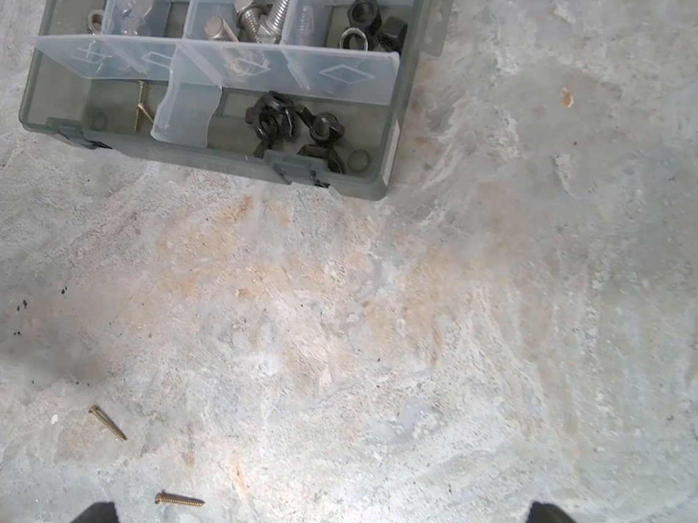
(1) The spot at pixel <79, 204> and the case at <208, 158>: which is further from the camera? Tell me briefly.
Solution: Farther: the spot at pixel <79, 204>
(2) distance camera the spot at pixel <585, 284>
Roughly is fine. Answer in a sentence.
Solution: That's 251 mm.
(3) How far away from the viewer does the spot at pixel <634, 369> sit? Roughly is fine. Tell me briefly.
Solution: Estimated at 238 mm.
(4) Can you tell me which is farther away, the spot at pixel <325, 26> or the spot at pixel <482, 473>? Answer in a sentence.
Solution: The spot at pixel <325, 26> is further.
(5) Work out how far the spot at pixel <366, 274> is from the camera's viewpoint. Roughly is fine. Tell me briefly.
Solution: Maybe 284 mm.
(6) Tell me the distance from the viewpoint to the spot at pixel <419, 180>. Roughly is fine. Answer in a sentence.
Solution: That's 283 mm.
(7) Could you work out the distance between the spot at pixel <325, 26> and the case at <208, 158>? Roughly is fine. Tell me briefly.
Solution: Roughly 123 mm.
